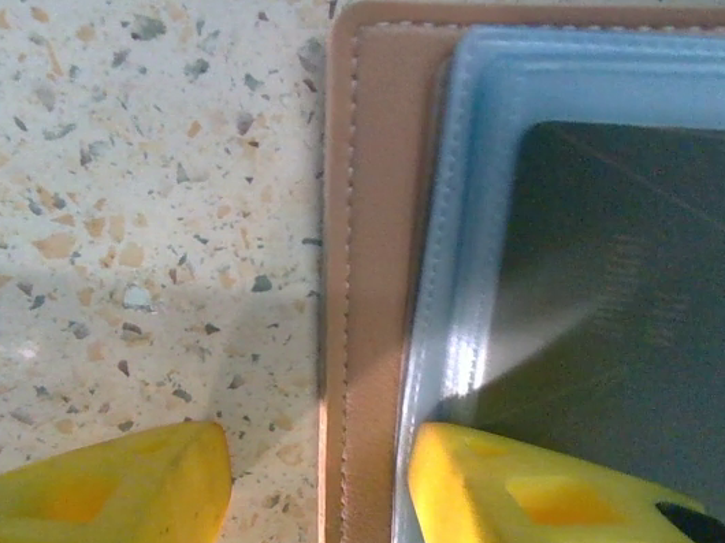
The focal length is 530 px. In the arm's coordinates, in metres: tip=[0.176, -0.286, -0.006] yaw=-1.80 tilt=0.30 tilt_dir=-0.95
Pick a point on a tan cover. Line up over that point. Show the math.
Tan cover: at (387, 45)
Spot straight below the gripper: (317, 446)
Offset right in the picture ≈ 0.010 m
Offset up in the picture ≈ 0.065 m
Picture right, in the arm's axes = (cos(yaw), sin(yaw)) = (cos(-1.80), sin(-1.80)) = (-0.227, -0.974)
Picture up, in the arm's axes = (-sin(yaw), cos(yaw)) = (0.974, -0.227)
Move = offset right × picture right + offset up × picture up = 0.010 × (-0.227, -0.974) + 0.065 × (0.974, -0.227) = (0.061, -0.024) m
New position = tip + move = (0.176, -0.286) + (0.061, -0.024) = (0.237, -0.310) m
Distance to move = √(0.061² + (-0.024)²) = 0.066 m
Lined up already (within 0.02 m)? 0.066 ≥ 0.02, so no
